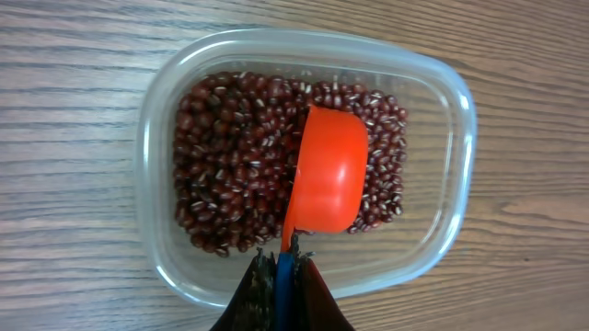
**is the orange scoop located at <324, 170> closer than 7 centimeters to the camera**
nope

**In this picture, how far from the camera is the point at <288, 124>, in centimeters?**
roughly 15.6 centimeters

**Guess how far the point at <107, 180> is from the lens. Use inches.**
roughly 6.6 inches

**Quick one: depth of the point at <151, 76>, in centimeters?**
roughly 16.6 centimeters

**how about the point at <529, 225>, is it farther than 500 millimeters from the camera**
nope

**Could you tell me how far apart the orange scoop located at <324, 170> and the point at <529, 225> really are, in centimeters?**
roughly 28.7 centimeters

